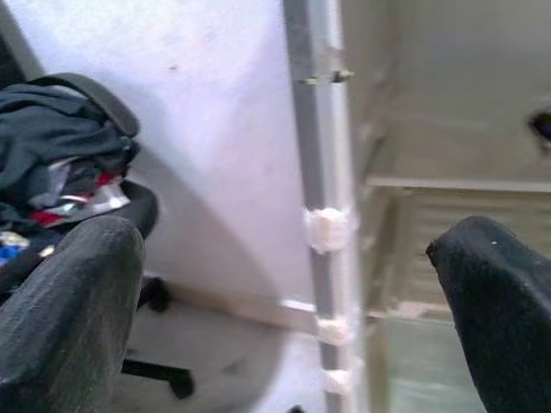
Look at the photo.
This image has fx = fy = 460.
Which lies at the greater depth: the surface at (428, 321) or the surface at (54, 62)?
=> The surface at (54, 62).
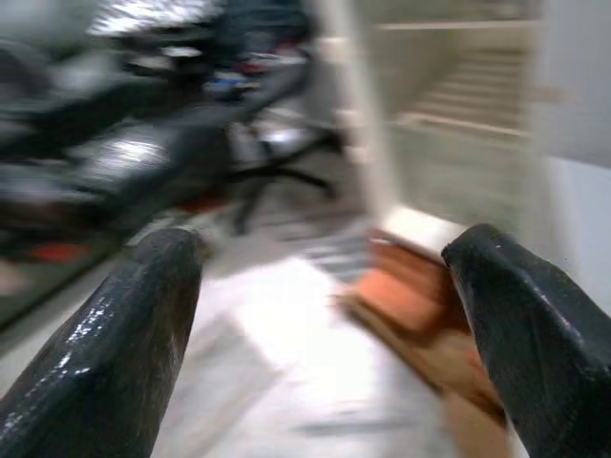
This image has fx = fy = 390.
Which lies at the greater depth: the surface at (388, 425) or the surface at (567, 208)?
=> The surface at (388, 425).
